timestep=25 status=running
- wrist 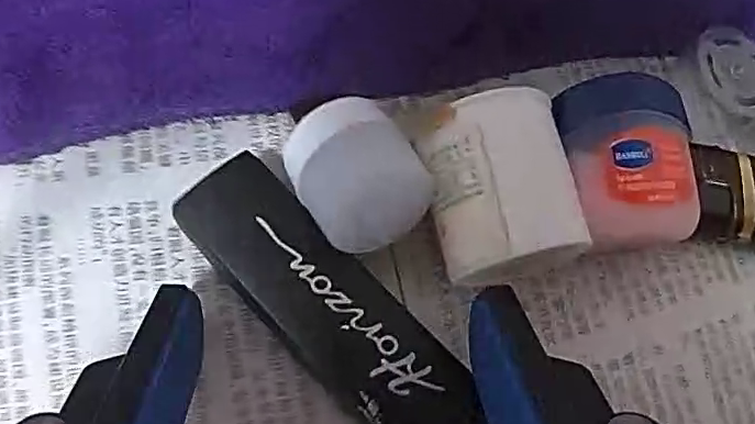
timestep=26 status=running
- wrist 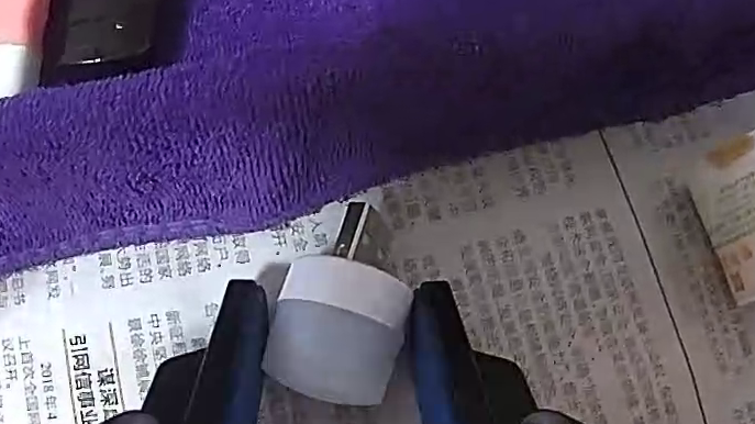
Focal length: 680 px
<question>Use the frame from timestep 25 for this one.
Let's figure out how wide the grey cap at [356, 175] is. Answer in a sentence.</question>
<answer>The grey cap at [356, 175] is approximately 0.023 metres in width.</answer>
